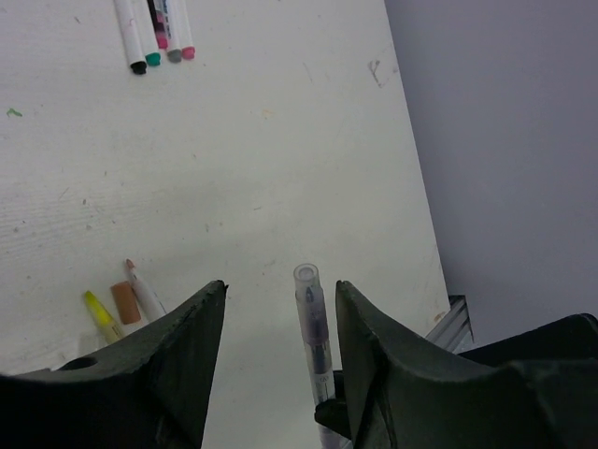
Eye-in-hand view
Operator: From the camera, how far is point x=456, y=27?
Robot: It's about 62.4 cm away.
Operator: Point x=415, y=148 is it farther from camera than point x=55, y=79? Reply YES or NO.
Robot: YES.
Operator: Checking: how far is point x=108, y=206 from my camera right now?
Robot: I'd say 27.0 cm.
